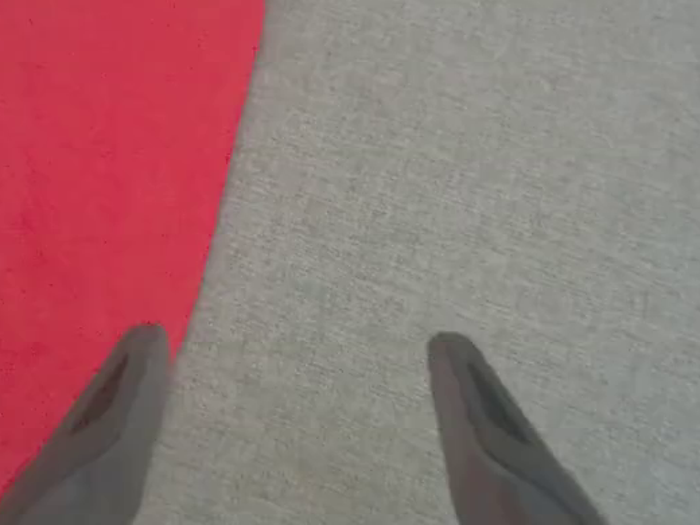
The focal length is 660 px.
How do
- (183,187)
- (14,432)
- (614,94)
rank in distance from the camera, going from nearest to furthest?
(14,432) < (183,187) < (614,94)

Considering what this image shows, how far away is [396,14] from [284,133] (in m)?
0.065

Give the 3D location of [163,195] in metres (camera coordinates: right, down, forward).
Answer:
(-0.063, -0.023, 0.221)

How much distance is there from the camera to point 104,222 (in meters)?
0.217

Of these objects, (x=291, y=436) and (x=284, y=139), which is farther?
(x=284, y=139)

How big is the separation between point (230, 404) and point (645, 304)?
0.469 ft

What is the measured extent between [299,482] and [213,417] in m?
0.035

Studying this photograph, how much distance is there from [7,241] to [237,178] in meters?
0.083

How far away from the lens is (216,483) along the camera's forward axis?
210mm

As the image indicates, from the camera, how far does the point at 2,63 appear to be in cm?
23.4

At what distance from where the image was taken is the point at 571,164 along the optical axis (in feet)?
0.813

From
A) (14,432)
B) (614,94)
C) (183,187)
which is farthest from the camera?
(614,94)

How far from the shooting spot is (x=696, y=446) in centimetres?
22.2

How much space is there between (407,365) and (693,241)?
10.8 centimetres

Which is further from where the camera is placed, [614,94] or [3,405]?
[614,94]

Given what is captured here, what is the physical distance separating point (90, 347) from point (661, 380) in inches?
7.30

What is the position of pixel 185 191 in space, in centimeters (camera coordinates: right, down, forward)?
(-5.6, -2.4, 22.3)

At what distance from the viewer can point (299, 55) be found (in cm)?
25.7

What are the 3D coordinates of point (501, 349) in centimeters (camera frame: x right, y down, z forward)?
(5.0, 2.9, 22.8)

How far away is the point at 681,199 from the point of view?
0.245m

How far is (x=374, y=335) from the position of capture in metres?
0.227

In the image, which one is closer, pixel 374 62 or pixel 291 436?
pixel 291 436

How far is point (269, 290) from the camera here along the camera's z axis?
0.758 ft
